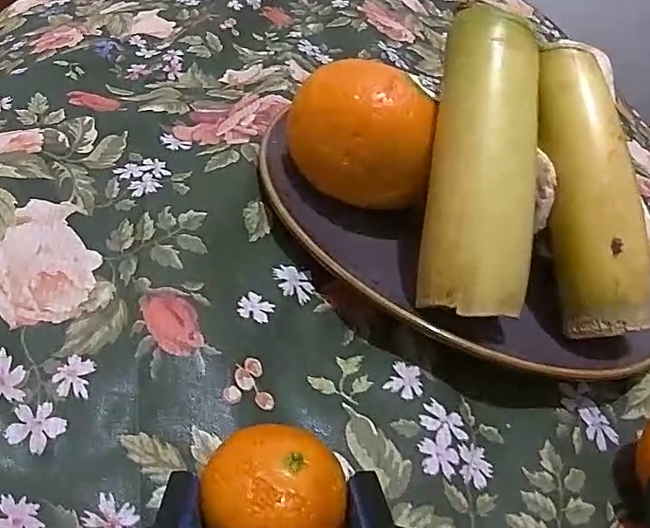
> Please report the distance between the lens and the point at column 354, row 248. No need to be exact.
The point at column 354, row 248 lies at roughly 188 mm from the camera.
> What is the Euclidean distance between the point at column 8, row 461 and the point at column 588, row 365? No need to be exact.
The 3D distance between the point at column 8, row 461 and the point at column 588, row 365 comes to 172 mm.
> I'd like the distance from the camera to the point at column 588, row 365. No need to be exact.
The point at column 588, row 365 sits 158 mm from the camera.
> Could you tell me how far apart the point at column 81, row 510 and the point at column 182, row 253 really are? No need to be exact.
The point at column 182, row 253 lies at a distance from the point at column 81, row 510 of about 87 mm.
